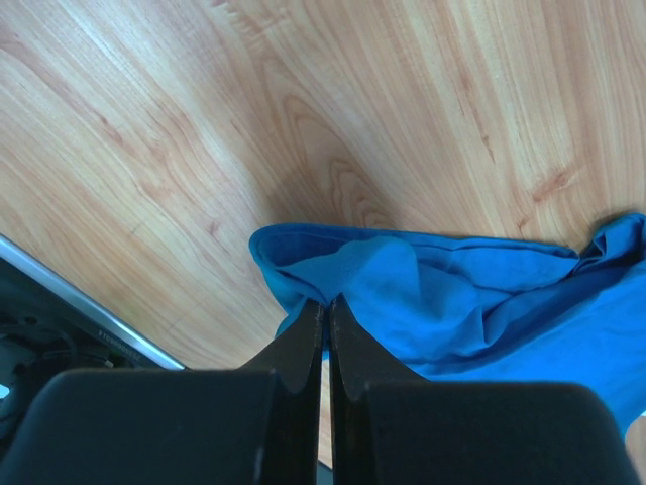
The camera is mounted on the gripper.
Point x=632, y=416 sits 0.451 metres from the camera.
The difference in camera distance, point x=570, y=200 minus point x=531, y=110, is 0.044 metres.
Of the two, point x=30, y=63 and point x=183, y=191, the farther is point x=183, y=191.
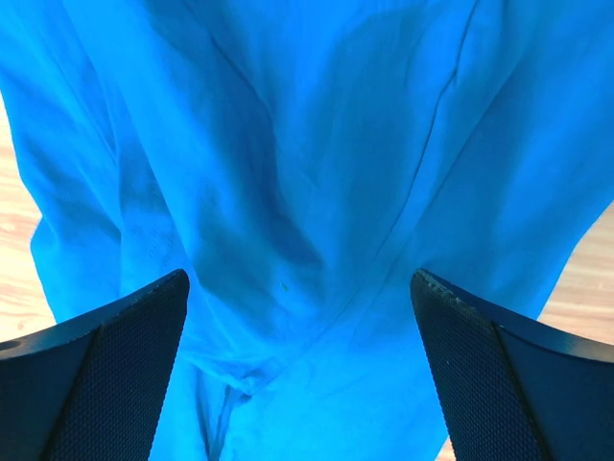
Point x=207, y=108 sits 0.126 metres from the camera.
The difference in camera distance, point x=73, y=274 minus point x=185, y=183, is 0.035 metres.
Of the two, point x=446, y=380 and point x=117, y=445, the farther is point x=446, y=380.
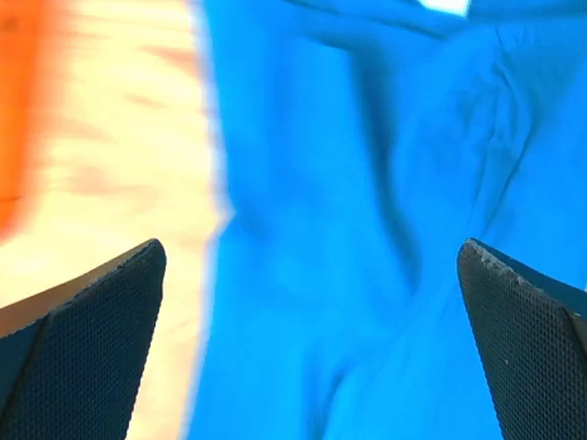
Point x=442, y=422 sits 0.289 metres from the camera.
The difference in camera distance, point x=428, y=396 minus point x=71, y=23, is -0.112 metres.
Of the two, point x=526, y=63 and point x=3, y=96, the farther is point x=3, y=96.
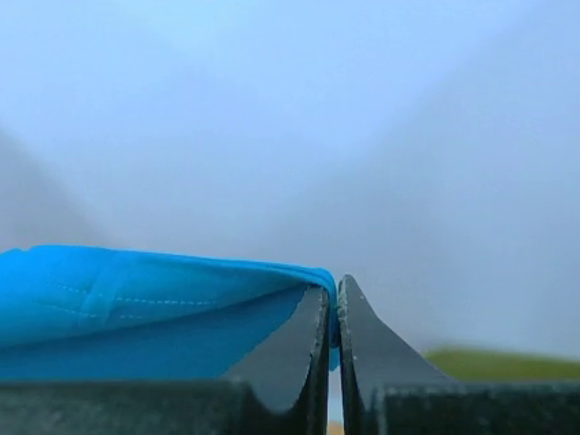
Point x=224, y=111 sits 0.563 metres from the camera.
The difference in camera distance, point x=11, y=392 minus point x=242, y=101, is -0.515 metres.
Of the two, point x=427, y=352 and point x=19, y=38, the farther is point x=427, y=352.
